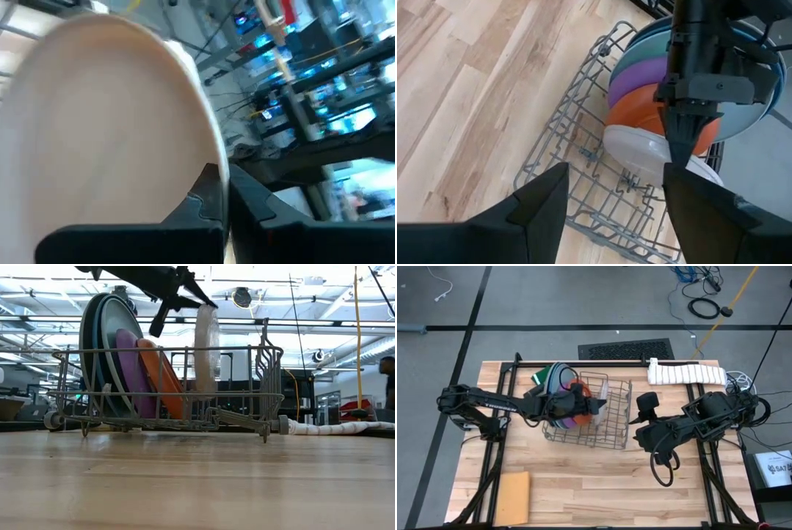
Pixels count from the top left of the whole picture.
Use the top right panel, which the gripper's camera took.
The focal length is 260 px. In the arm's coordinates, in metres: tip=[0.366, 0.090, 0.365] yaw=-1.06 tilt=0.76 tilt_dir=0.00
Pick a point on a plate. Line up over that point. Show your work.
Plate: pixel (644, 144)
Going straight down, the gripper lands at: (503, 192)
Offset right in the picture ≈ 0.132 m
Offset up in the picture ≈ 0.054 m
Picture right, in the arm's axes = (cos(yaw), sin(yaw)) = (cos(-1.06), sin(-1.06)) = (0.489, -0.872)
Picture up, in the arm's axes = (-sin(yaw), cos(yaw)) = (0.872, 0.489)
Move = offset right × picture right + offset up × picture up = 0.132 × (0.489, -0.872) + 0.054 × (0.872, 0.489) = (0.112, -0.089) m
Target = tip + move = (0.366, 0.090) + (0.112, -0.089) = (0.478, 0.001) m
Length of the move = √(0.112² + (-0.089)²) = 0.143 m
Lined up already (within 0.02 m)? 0.143 ≥ 0.02, so no
